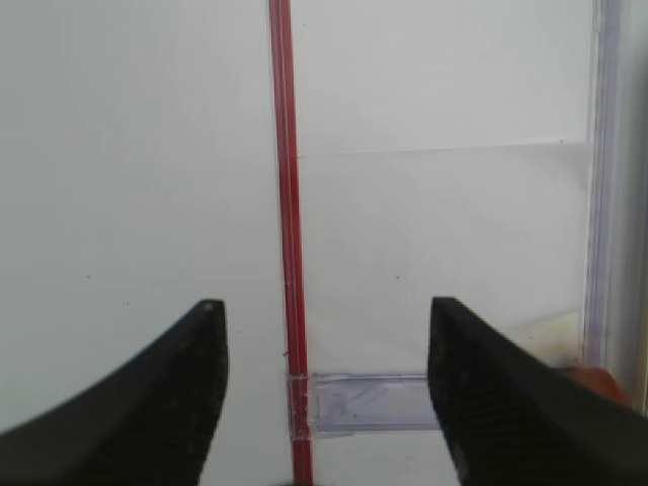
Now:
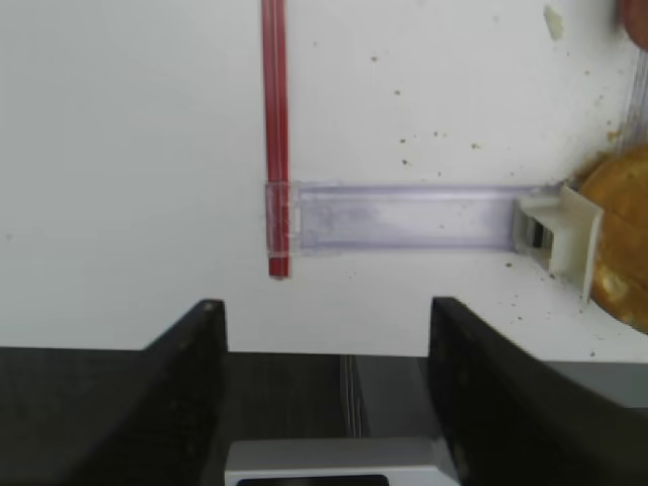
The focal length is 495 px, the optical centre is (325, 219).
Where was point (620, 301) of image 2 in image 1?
out of view
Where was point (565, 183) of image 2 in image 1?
out of view
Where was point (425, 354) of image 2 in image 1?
on the gripper
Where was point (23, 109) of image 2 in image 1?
out of view
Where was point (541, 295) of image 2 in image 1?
out of view
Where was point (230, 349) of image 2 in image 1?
on the gripper
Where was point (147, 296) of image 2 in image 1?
out of view
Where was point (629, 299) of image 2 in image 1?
out of view
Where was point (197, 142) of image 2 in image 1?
out of view
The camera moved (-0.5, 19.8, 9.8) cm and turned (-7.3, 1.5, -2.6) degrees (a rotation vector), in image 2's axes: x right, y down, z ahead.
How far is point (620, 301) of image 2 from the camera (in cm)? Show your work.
In image 1: out of view, so can't triangulate
Depth by eye ≈ 22.2 cm
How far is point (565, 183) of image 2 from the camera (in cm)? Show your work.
In image 1: out of view, so can't triangulate
Depth by eye ≈ 24.1 cm
